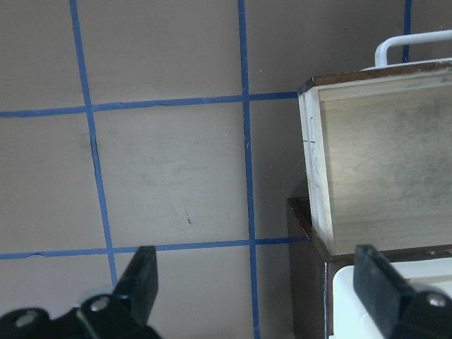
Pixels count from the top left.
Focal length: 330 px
### Distance from the jaw tips to the handle at 432,37 along the approach axis?
A. 0.061 meters B. 0.229 meters C. 0.118 meters D. 0.032 meters
B

### In the image from the wrist camera, what shift lines the gripper up on the handle at 432,37?
A. left 0.198 meters; up 0.136 meters B. right 0.198 meters; down 0.136 meters C. right 0.198 meters; up 0.136 meters D. left 0.198 meters; down 0.136 meters
C

